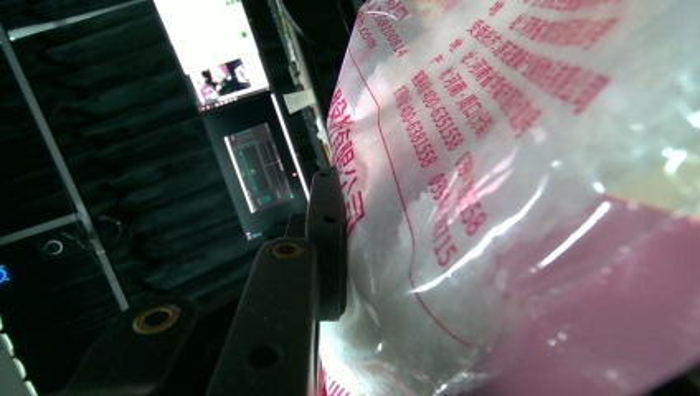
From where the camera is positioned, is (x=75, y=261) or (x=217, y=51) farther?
(x=75, y=261)

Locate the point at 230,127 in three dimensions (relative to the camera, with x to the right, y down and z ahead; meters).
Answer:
(-0.567, -0.333, 1.717)

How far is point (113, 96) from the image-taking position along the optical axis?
188.1 cm

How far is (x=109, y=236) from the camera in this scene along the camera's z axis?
195.7 cm

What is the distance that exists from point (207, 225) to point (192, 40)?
0.96 meters

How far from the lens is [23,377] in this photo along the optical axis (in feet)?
6.29

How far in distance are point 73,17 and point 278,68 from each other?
112.1 cm

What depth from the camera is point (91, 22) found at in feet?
6.03

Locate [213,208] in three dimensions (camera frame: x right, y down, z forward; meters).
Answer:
(-0.751, 0.065, 1.994)

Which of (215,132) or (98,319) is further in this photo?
(98,319)

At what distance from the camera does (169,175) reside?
1953mm

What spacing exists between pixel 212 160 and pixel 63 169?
30.63 inches

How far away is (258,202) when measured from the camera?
1.77 meters

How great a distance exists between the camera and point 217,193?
1.98 meters

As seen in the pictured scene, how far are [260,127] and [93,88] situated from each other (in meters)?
0.97

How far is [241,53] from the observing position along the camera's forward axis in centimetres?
168.8

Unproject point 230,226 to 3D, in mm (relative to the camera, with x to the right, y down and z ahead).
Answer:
(-664, 168, 2013)

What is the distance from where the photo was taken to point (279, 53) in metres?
1.73

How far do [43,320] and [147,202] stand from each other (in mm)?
882

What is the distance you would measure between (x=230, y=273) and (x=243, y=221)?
1.435ft

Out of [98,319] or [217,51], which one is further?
[98,319]
